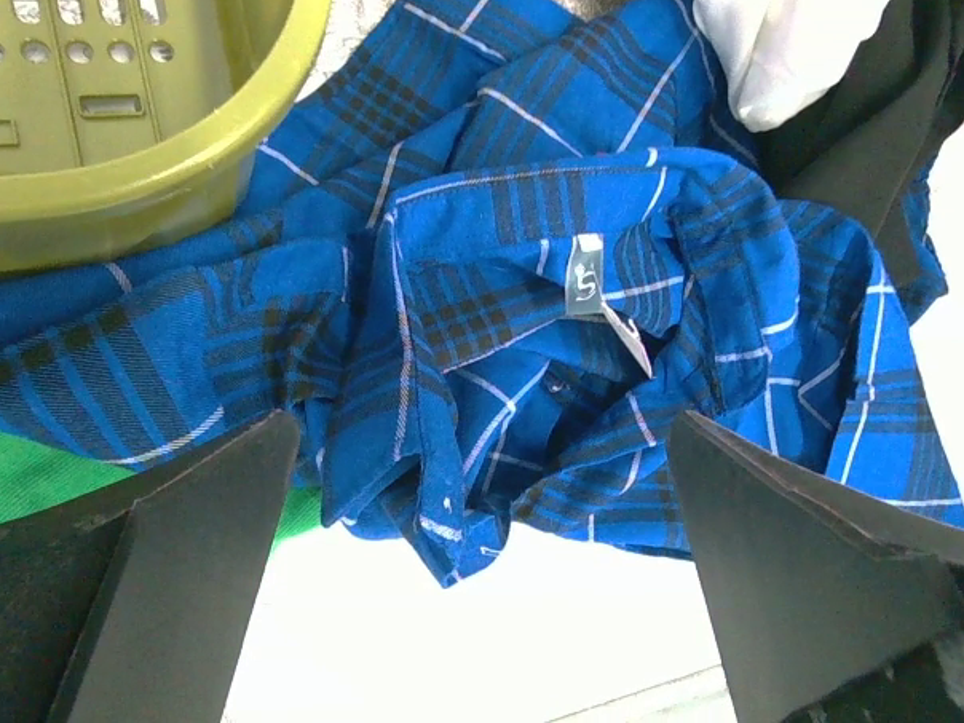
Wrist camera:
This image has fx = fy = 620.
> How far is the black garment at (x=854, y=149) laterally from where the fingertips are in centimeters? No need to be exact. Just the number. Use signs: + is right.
+19
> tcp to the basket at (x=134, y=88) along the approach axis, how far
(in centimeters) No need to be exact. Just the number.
19
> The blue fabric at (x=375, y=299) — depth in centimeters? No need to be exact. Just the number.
25
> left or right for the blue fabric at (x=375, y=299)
left
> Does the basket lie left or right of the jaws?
left
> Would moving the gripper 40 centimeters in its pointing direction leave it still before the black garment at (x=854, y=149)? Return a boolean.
false
